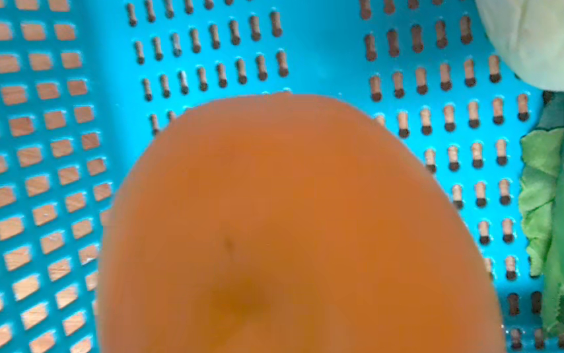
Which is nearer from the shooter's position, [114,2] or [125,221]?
[125,221]

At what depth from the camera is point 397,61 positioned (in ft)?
0.566

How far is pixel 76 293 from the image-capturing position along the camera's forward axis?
18.6 centimetres

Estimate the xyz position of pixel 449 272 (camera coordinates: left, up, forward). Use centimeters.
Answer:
(-2.6, -1.4, 6.8)

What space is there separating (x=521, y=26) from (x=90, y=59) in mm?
168

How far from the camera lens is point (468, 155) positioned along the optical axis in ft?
0.572

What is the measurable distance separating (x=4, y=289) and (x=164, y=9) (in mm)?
117

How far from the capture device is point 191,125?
7.5 centimetres

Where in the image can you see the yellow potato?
[298, 298]

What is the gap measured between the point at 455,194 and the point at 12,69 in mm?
177

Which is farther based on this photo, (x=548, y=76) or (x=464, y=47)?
(x=464, y=47)

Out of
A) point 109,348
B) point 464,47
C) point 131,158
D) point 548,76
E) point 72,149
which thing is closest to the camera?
point 109,348

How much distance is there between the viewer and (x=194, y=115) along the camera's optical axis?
7.7cm

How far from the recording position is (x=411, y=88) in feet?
0.570

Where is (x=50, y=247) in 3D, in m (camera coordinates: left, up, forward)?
(0.088, -0.025, 0.175)

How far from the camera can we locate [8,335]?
6.40 inches

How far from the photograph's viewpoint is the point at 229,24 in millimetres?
185

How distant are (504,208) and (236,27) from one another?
0.131m
